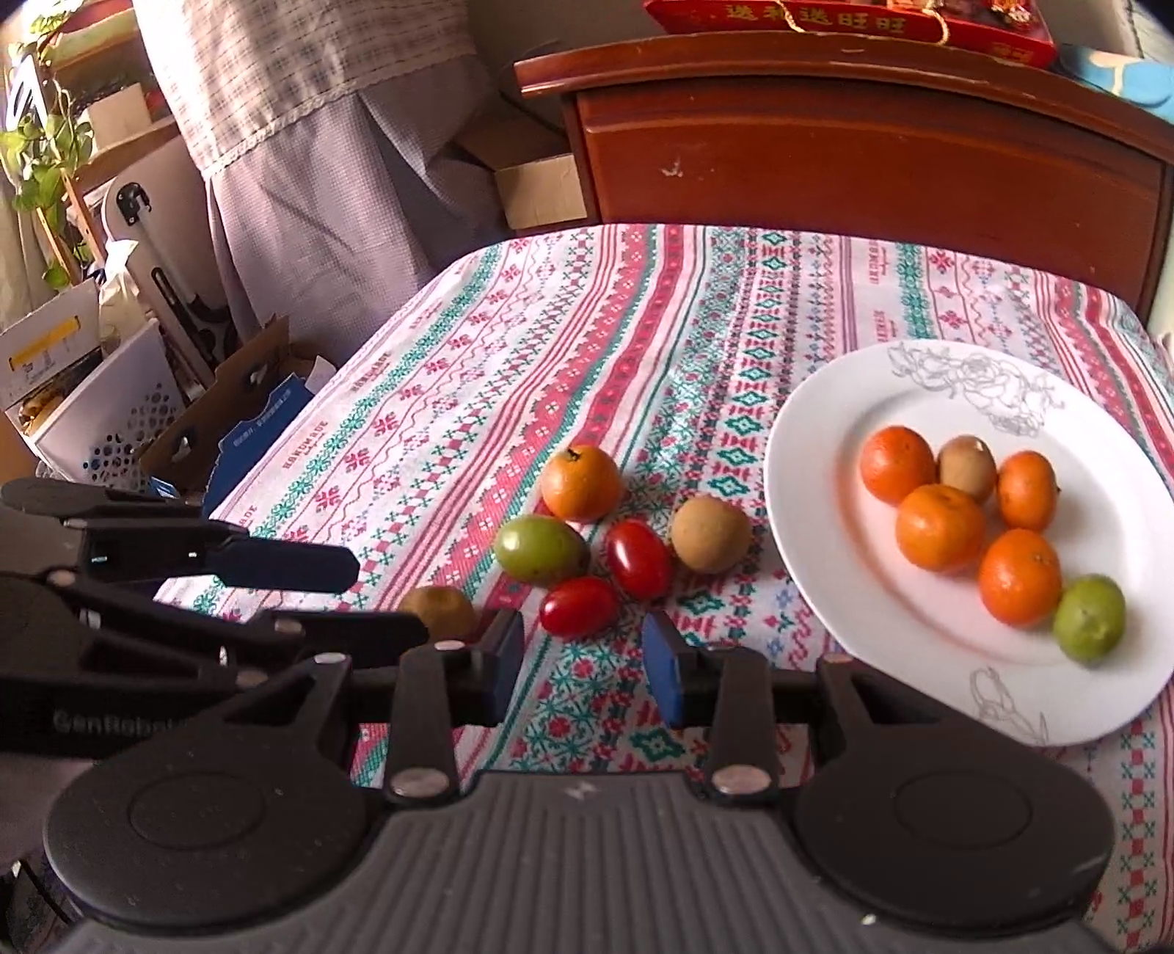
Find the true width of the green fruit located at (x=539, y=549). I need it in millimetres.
26
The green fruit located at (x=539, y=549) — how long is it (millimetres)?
36
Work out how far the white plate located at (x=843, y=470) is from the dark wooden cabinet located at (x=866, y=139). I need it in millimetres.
239
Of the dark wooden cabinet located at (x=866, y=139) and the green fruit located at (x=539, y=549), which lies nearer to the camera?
green fruit
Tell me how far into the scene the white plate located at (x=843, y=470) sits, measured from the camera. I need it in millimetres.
207
